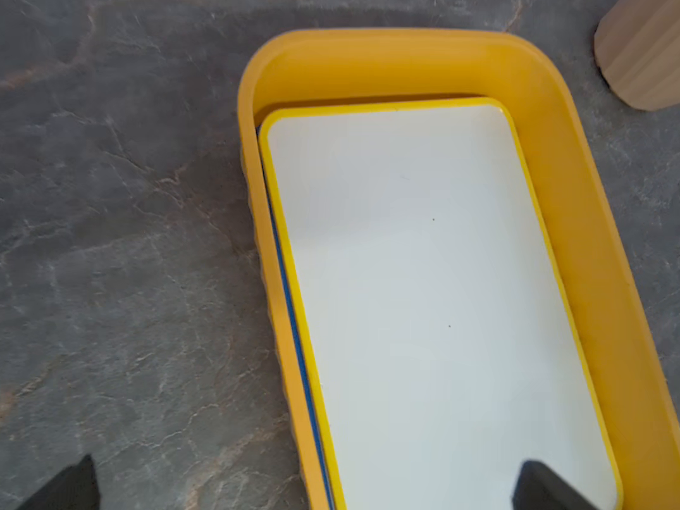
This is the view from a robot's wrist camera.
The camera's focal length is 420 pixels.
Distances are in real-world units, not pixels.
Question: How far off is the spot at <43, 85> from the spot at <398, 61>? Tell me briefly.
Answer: Close to 0.226m.

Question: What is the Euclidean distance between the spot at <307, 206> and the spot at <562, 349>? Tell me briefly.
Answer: About 0.205m.

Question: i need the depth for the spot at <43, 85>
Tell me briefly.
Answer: The spot at <43, 85> sits about 0.242m away.

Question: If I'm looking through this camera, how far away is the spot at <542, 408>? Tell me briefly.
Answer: Estimated at 0.302m.

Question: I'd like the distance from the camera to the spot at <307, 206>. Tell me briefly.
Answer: It's about 0.254m away.

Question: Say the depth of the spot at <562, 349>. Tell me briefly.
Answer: About 0.318m.

